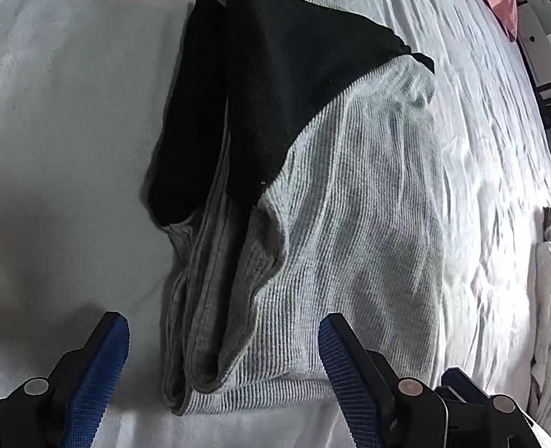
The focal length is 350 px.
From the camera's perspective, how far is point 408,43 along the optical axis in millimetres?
321

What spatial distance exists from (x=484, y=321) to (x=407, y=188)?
22.9 cm

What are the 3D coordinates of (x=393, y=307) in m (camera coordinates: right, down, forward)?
(0.075, 0.051, 0.206)

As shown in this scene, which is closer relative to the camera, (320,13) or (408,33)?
(320,13)

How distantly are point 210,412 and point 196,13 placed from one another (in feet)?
0.689

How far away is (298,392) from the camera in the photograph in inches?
6.90

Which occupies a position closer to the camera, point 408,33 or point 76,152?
point 76,152

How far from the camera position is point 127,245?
0.444 ft

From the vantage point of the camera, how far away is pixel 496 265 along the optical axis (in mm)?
356

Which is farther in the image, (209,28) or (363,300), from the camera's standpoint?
(363,300)

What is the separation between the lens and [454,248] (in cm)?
29.3

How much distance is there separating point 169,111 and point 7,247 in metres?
0.095

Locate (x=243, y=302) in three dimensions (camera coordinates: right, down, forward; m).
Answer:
(-0.012, 0.029, 0.128)

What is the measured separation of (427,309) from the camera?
20.8 cm

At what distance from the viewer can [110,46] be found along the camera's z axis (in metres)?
0.140

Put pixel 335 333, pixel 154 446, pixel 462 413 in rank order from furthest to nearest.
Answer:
pixel 154 446 > pixel 335 333 > pixel 462 413

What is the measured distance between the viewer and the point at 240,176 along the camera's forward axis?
0.434ft

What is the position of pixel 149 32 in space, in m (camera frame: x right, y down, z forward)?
(-0.062, -0.101, 0.153)

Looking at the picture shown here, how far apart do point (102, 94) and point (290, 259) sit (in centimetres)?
11.6

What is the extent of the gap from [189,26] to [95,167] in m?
0.097

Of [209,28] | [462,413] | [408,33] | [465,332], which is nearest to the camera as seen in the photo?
[462,413]

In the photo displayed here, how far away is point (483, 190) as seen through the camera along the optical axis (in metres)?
0.360

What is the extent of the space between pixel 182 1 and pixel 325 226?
153mm
